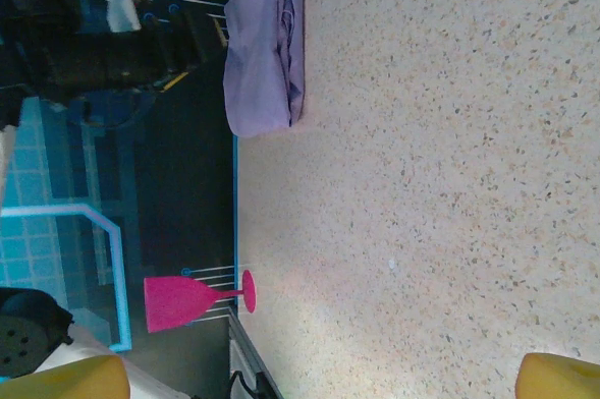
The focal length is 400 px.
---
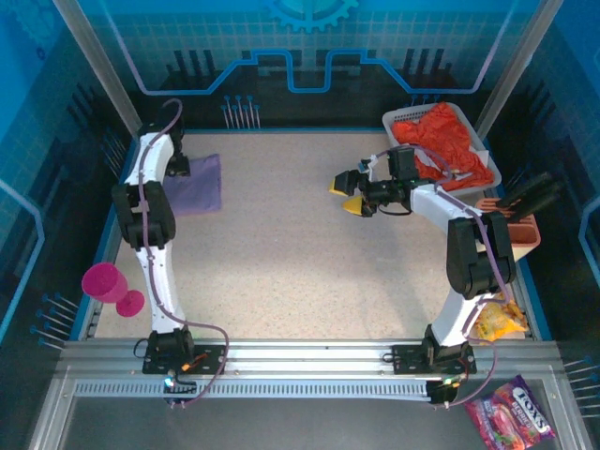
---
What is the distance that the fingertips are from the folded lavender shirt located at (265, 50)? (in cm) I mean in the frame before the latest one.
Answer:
44.6 centimeters.
